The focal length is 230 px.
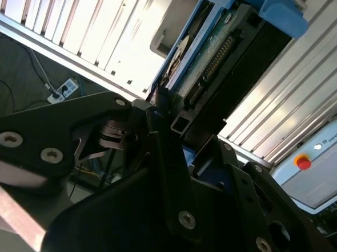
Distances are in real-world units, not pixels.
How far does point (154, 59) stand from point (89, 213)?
0.445 meters

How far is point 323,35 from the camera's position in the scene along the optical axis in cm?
43.9

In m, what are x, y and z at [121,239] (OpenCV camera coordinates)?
(-0.013, 0.031, 0.060)

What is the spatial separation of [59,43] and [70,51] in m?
0.026

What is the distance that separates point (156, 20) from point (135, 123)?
37.7cm

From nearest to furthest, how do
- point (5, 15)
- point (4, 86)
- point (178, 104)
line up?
point (178, 104), point (5, 15), point (4, 86)

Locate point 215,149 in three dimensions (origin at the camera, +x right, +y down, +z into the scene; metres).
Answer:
(0.026, 0.013, 0.126)

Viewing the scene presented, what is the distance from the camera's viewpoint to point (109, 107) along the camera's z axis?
0.105 meters

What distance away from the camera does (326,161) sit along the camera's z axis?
1.831 ft

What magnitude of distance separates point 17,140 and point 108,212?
0.036 meters

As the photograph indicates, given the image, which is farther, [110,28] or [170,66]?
[110,28]

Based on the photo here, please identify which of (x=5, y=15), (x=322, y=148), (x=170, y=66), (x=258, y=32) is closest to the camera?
(x=258, y=32)

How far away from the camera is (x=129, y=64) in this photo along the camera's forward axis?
1.587ft

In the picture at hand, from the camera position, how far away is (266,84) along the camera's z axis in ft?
1.630

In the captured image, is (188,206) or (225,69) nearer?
(188,206)

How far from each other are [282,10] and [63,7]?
1.498 ft

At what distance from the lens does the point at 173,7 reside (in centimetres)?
41.6

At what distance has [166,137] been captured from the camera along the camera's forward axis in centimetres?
10.2

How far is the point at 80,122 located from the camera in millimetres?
90

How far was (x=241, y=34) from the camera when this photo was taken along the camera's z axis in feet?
0.332

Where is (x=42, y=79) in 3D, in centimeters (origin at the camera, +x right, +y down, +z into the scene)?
(-79.4, -29.2, 139.7)

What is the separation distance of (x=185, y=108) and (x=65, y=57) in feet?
1.485

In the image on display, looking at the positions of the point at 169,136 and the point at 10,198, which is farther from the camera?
the point at 169,136
